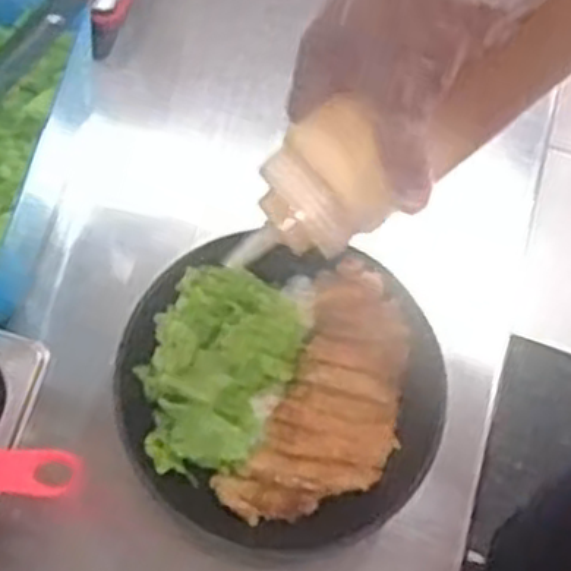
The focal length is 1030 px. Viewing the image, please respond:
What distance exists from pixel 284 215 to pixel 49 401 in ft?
0.96

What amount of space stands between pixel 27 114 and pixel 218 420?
0.24 metres

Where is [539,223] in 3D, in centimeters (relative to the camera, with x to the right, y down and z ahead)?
(38.6, -9.6, 158.1)

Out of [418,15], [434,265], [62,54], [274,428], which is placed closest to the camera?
[418,15]

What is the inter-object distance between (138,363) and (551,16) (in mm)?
292

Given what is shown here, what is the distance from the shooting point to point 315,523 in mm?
586

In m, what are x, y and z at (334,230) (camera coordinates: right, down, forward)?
(0.023, -0.026, 0.480)

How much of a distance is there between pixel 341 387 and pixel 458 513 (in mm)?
115

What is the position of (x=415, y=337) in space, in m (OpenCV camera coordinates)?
(0.076, 0.030, 0.611)

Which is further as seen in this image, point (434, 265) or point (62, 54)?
point (434, 265)

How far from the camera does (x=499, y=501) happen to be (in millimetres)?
1398

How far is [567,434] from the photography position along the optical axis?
1.47 metres

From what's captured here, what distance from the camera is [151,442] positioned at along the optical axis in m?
0.58

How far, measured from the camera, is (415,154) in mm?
448

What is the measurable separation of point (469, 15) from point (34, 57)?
328 millimetres

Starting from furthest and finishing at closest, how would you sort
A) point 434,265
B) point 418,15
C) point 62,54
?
point 434,265
point 62,54
point 418,15

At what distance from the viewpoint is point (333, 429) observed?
1.934 ft

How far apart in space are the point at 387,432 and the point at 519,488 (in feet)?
2.90

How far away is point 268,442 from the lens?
0.58m

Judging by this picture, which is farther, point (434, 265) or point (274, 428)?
point (434, 265)

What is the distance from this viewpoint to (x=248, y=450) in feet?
1.89

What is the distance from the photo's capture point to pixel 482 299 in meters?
1.57

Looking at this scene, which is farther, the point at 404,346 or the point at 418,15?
the point at 404,346
